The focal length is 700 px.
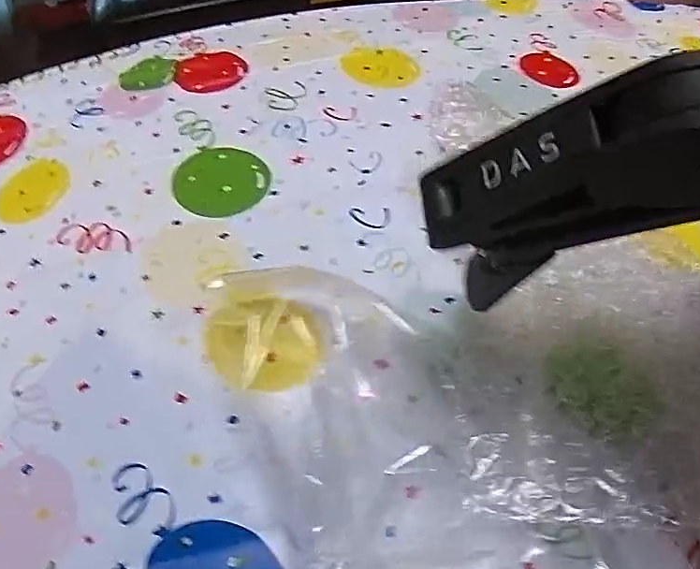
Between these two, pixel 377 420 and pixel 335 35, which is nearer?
pixel 377 420

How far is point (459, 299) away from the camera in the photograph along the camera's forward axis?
0.793ft

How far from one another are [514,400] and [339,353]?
0.058 meters

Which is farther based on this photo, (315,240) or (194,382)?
(315,240)

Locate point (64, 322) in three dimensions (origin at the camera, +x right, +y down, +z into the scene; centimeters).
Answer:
(-10.2, 1.0, 23.6)

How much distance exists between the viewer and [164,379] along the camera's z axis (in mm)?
218

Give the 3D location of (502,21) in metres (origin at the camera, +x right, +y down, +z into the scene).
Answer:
(0.088, -0.165, 0.405)

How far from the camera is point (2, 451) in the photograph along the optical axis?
0.654ft

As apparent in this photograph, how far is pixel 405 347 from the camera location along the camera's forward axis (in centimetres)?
22.7

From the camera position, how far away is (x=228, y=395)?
0.214 m

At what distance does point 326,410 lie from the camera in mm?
210

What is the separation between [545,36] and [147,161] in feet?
0.801

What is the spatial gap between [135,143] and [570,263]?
7.85 inches

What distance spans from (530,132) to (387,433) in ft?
0.339

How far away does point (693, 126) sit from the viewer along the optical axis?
0.368ft

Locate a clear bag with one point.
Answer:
[347,517]

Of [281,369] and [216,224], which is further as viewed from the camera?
[216,224]

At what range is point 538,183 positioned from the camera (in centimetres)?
13.7
